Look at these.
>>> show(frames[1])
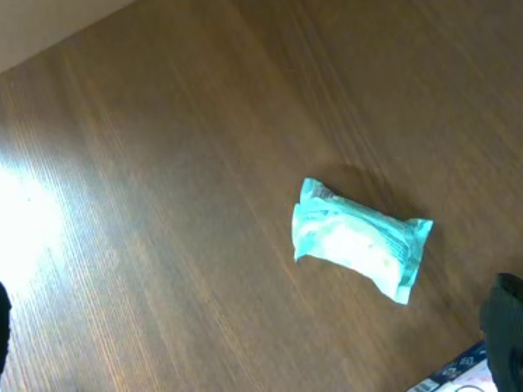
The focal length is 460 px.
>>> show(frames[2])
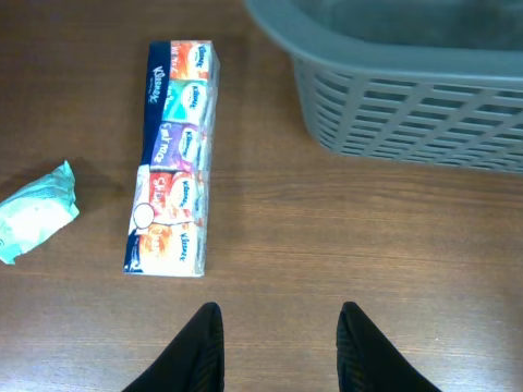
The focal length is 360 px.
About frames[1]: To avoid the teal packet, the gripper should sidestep left.
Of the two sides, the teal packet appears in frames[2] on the left.
